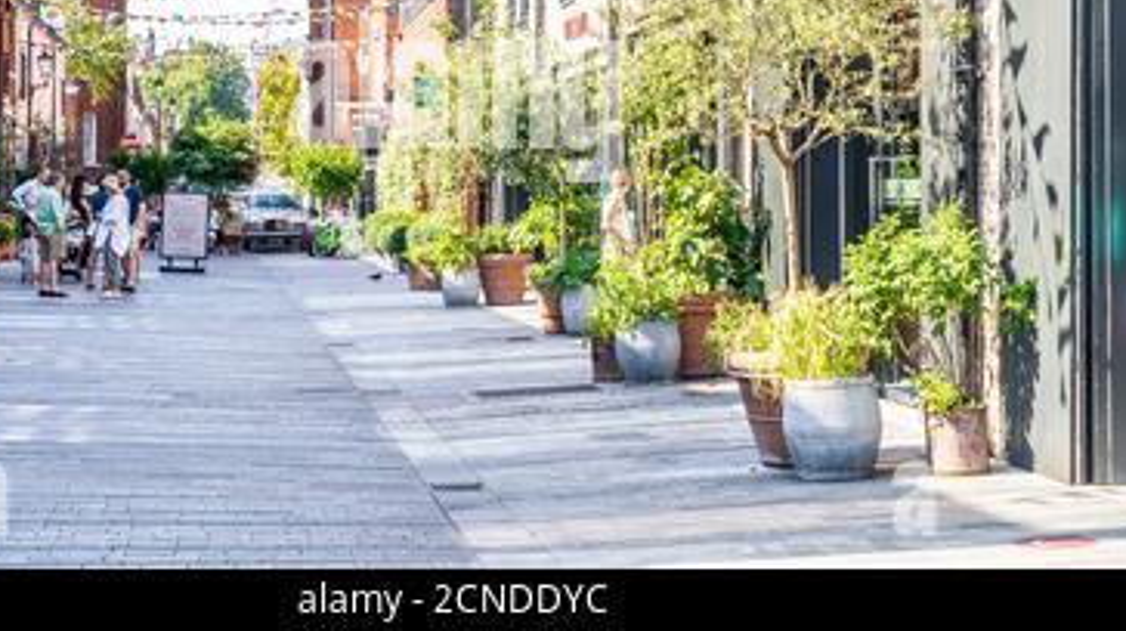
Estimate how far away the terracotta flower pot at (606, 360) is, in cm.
1796.9
